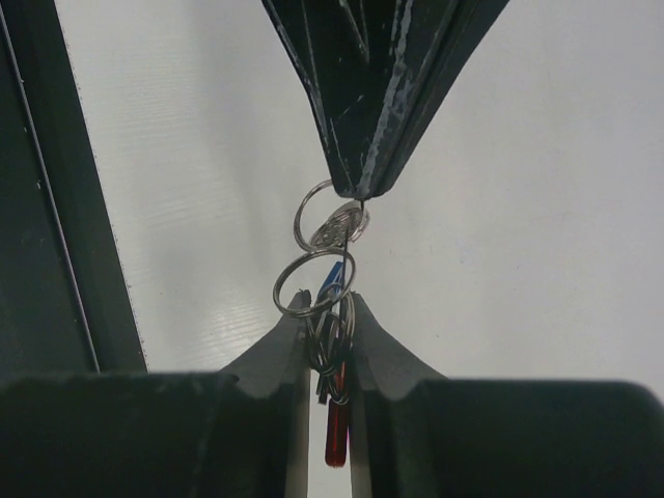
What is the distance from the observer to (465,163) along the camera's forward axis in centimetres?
39.9

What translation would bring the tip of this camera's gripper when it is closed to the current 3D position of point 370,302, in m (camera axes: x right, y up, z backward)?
(0.036, -0.027, -0.225)

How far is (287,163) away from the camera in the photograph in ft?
1.131

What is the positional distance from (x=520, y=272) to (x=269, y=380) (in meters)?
0.410

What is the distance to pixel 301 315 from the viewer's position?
11.7 centimetres

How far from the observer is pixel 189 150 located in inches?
12.60

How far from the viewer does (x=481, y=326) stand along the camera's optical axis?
41.4 centimetres

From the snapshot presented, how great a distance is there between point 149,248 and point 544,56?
43.3 centimetres

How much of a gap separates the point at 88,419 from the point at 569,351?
518 mm

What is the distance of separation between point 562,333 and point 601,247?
0.110 m

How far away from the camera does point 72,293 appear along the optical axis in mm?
299

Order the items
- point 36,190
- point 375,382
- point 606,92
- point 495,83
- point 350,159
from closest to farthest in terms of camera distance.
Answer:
point 375,382 → point 350,159 → point 36,190 → point 495,83 → point 606,92

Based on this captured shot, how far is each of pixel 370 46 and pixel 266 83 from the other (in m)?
0.278

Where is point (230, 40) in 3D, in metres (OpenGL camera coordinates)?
(-0.083, 0.173, -0.326)

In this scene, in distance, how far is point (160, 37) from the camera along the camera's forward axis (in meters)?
0.310

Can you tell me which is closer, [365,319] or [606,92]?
[365,319]

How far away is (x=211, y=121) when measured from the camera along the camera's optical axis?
0.324m

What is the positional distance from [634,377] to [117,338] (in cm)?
56.7

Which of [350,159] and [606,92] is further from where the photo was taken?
[606,92]

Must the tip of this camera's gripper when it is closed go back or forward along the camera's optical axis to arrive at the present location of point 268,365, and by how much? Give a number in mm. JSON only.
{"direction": "back", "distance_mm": 67}

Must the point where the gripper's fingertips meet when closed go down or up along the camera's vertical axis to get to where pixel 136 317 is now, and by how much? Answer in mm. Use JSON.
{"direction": "down", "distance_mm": 32}

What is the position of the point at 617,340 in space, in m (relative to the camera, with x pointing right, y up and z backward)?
(0.338, -0.102, -0.475)

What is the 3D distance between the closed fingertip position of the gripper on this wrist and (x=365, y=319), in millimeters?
34

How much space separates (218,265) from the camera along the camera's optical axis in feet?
1.086

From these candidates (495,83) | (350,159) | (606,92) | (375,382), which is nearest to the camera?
(375,382)

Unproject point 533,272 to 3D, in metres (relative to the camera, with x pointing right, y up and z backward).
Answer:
(0.215, -0.019, -0.431)

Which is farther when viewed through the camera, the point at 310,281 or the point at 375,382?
the point at 310,281
